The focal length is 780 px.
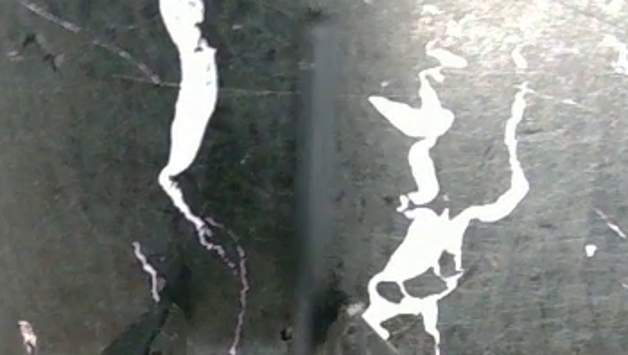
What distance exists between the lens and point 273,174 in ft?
0.435

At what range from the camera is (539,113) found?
13.0 cm

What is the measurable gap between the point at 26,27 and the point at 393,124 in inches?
2.36

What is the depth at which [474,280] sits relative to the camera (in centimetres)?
14.7

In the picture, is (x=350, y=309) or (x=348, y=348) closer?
(x=348, y=348)

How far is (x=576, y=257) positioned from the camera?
5.74 inches

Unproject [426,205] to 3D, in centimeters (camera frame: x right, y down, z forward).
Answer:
(1.9, 0.5, 13.8)

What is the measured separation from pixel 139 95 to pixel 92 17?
0.56 inches

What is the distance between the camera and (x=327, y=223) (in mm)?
138

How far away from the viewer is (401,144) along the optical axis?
132 millimetres

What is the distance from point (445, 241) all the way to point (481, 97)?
0.028 metres

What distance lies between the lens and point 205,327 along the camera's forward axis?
14.9 cm

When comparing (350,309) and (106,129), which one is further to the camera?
(350,309)

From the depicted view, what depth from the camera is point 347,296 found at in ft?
0.482

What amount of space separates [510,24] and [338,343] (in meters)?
0.058

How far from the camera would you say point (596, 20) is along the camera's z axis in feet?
0.403

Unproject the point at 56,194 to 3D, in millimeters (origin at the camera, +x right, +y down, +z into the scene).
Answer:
(-45, 3, 132)

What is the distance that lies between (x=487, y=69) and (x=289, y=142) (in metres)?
0.034

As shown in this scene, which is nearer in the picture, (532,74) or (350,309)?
(532,74)

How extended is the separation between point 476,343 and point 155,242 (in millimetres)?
67

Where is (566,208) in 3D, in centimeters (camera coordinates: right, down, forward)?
(4.4, 0.6, 14.0)
